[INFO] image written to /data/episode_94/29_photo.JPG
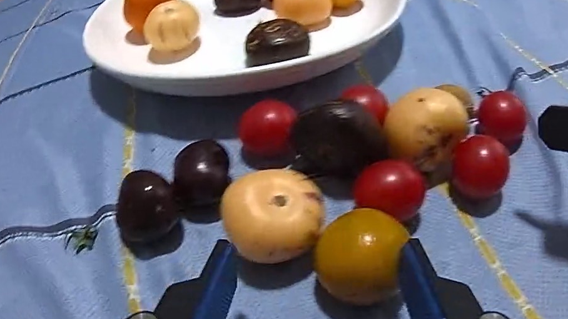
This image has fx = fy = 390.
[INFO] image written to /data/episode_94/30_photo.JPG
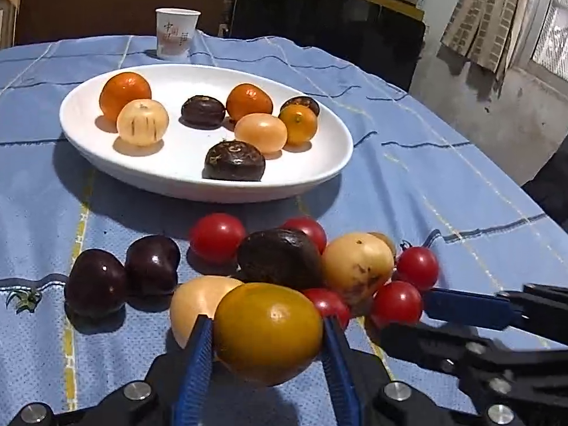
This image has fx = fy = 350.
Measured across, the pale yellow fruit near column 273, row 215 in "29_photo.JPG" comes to 0.04 metres.
